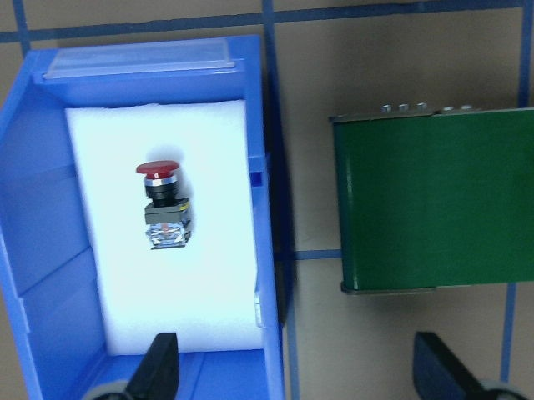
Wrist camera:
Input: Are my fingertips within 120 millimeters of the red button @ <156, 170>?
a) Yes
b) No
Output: b
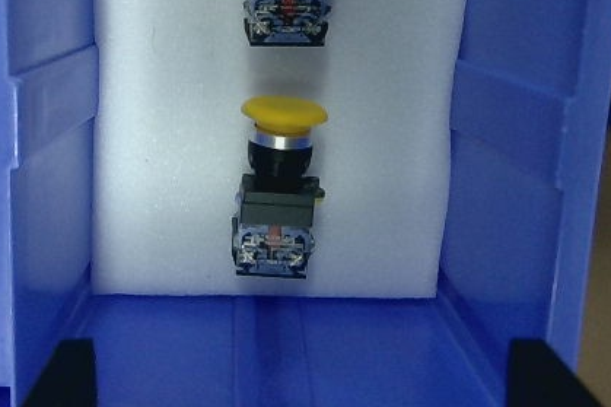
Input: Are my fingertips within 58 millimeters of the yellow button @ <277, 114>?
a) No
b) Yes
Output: a
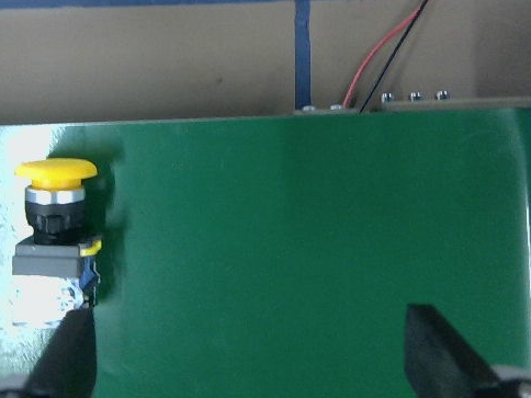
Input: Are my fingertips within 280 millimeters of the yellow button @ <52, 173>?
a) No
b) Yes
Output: b
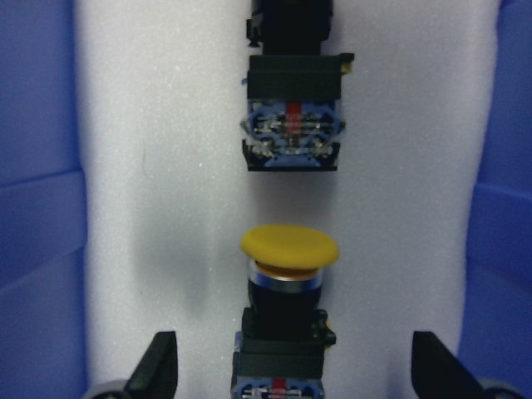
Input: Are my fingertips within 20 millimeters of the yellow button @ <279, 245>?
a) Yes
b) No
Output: b
